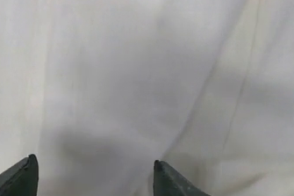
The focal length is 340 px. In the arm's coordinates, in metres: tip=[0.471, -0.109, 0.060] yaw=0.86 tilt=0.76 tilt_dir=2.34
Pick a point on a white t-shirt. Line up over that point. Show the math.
White t-shirt: pixel (136, 45)
Where the gripper would land: (92, 147)
Gap right in the image ≈ 0.024 m
Gap up in the image ≈ 0.056 m
Image right, in the arm's axes = (cos(yaw), sin(yaw)) = (cos(0.86), sin(0.86)) = (0.652, 0.758)
Image up, in the arm's axes = (-sin(yaw), cos(yaw)) = (-0.758, 0.652)
Move = gap right · image right + gap up · image up = 0.024 · (0.652, 0.758) + 0.056 · (-0.758, 0.652) = (-0.027, 0.055) m
Target = tip + move = (0.471, -0.109) + (-0.027, 0.055) = (0.444, -0.054) m
Length of the move = √((-0.027)² + 0.055²) = 0.061 m
Lined up before moving (within 0.02 m)? 0.061 ≥ 0.02, so no
